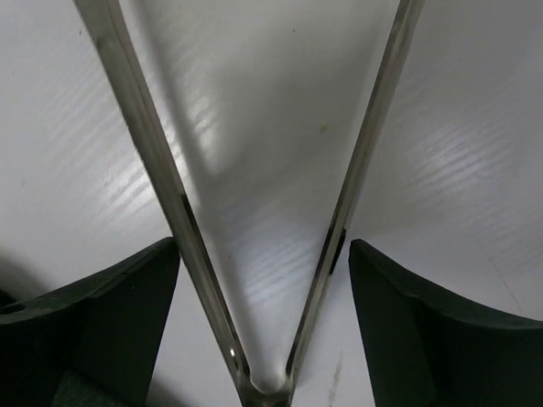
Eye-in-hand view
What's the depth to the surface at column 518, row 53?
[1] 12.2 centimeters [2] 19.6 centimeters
[1] 12.2 centimeters
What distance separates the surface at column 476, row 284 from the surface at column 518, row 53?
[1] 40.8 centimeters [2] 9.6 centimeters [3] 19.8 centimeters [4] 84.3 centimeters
[2] 9.6 centimeters
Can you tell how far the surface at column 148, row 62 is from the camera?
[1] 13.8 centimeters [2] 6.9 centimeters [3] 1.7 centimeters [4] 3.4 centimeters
[1] 13.8 centimeters
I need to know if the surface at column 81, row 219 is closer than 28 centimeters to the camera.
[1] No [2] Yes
[2] Yes
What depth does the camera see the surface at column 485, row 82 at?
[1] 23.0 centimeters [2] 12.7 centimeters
[2] 12.7 centimeters
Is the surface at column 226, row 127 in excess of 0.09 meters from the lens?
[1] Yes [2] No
[1] Yes
